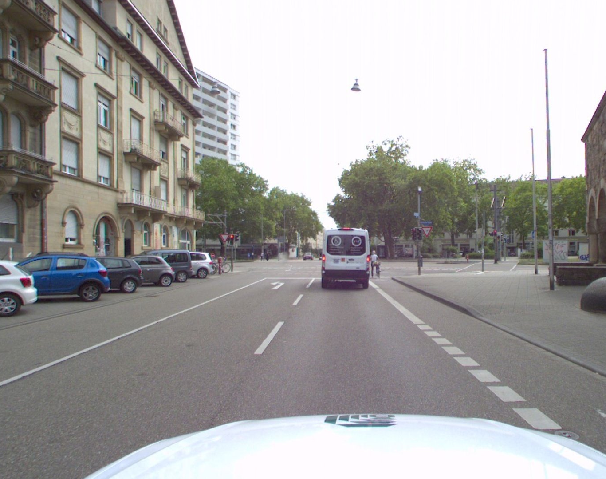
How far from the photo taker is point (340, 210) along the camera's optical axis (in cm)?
7263

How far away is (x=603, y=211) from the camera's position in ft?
53.3

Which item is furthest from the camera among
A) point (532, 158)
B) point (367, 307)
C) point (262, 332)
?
point (532, 158)

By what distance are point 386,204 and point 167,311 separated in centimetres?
6434

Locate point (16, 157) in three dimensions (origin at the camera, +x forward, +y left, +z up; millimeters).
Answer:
(19665, 11703, 3340)

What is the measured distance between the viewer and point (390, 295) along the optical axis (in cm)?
1514

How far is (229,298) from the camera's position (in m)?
15.6

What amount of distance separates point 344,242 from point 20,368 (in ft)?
41.1

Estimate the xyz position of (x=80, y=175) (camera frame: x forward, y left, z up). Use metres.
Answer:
(26.15, 12.25, 3.55)

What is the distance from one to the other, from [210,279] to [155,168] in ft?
44.3

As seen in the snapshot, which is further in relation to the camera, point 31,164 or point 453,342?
point 31,164

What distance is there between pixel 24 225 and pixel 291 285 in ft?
40.9

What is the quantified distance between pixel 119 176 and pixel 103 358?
85.3ft

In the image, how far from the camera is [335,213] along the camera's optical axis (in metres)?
72.8

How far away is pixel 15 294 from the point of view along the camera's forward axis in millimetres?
12362

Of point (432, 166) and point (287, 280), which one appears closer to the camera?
point (287, 280)

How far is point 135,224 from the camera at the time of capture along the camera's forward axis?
32.3 m

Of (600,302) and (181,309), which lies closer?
(600,302)

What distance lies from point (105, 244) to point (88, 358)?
80.7 feet

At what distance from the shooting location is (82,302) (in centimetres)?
1537

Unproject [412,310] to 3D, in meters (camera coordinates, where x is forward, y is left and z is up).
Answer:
(11.03, -2.95, -1.84)

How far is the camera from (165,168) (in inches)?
1519

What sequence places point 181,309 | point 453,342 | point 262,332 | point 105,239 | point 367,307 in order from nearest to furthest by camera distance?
point 453,342, point 262,332, point 367,307, point 181,309, point 105,239
